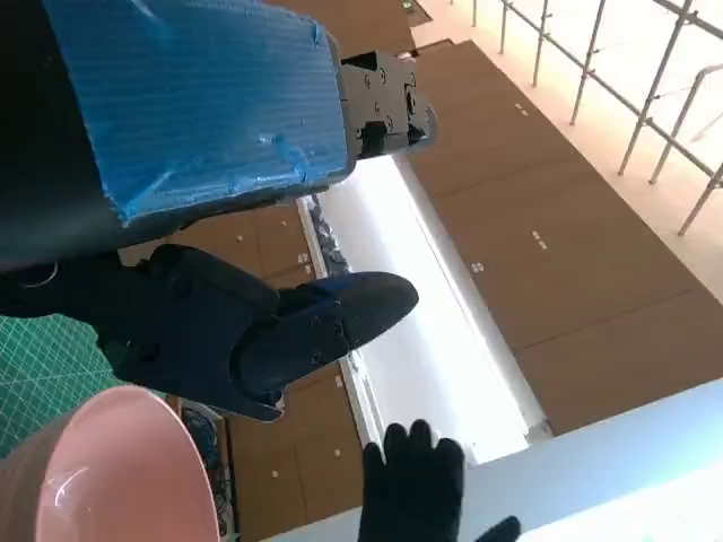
> point 292,463 further from lens than point 379,219
Nope.
> point 612,143 further from lens than point 476,200
Yep.
> point 359,253 further from lens than point 563,297
Yep.
